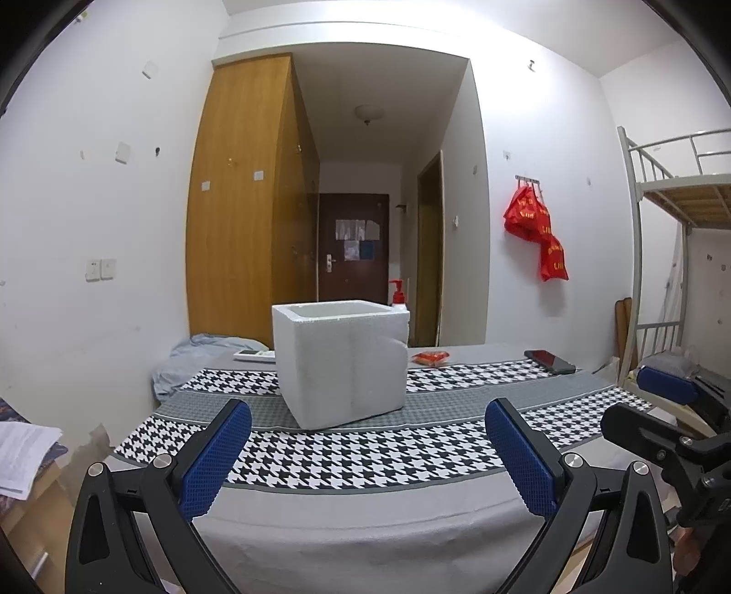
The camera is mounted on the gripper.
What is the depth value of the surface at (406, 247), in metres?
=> roughly 3.632 metres
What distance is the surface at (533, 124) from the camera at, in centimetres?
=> roughly 135.6 centimetres
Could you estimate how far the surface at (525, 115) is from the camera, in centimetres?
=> roughly 134.0 centimetres
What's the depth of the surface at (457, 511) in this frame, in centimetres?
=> roughly 22.0 centimetres
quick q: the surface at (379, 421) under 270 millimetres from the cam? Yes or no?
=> no
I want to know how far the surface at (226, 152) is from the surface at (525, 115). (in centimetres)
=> roughly 200.7 centimetres
